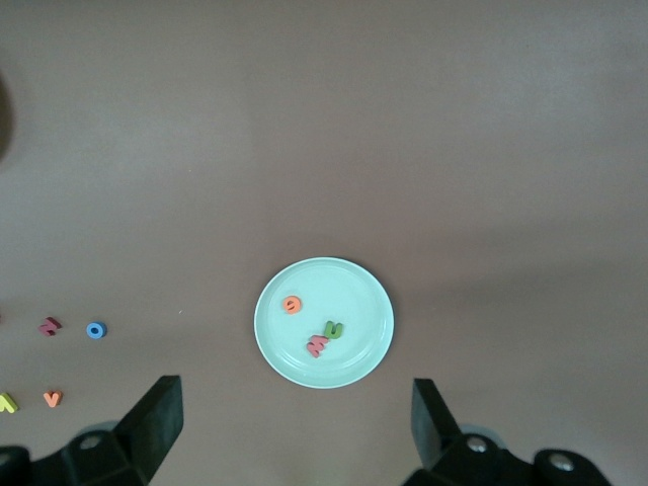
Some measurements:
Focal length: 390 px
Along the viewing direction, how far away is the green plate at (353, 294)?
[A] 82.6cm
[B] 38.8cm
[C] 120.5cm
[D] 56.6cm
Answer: [D]
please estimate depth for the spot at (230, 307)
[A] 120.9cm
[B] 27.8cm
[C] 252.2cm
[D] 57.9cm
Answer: [D]
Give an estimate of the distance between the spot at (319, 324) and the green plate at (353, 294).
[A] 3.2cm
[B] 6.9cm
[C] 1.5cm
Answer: [B]
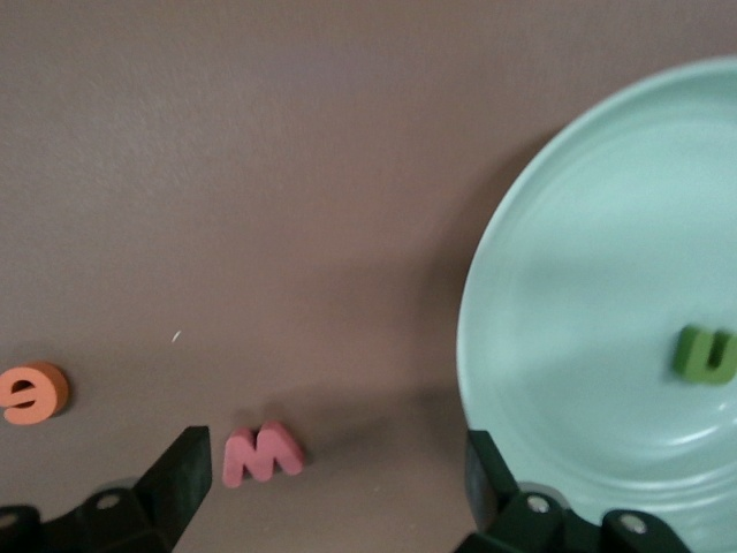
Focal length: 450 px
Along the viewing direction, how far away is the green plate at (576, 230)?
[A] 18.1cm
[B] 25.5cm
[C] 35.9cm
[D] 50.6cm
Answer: [A]
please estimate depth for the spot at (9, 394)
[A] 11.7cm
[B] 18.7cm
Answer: [B]
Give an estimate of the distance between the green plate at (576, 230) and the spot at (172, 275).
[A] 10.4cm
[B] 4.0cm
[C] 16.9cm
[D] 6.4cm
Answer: [C]
